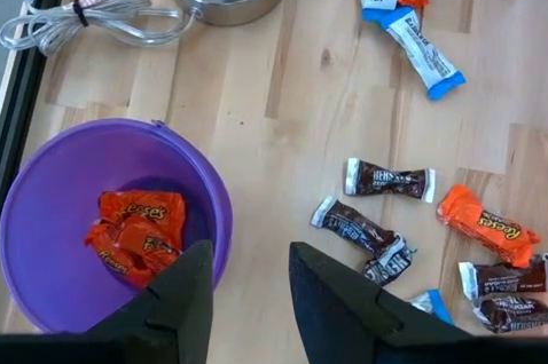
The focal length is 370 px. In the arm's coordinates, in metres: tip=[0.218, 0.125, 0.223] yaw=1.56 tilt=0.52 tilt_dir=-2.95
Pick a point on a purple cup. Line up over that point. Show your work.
Purple cup: pixel (55, 212)
Spot straight below the gripper: (261, 253)
Error right in the image ~ -0.154 m
Error up in the image ~ 0.032 m
Image right, in the arm's axes = (cos(yaw), sin(yaw)) = (cos(1.56), sin(1.56)) = (0.011, 1.000)
Image up, in the arm's axes = (-sin(yaw), cos(yaw)) = (-1.000, 0.011)
Move = error right * image right + error up * image up = -0.154 * (0.011, 1.000) + 0.032 * (-1.000, 0.011) = (-0.034, -0.154) m
Goal = tip + move = (0.218, 0.125) + (-0.034, -0.154) = (0.184, -0.029) m
Distance to move = sqrt((-0.034)**2 + (-0.154)**2) = 0.158 m
Already lined up (within 0.02 m)? 0.158 >= 0.02, so no
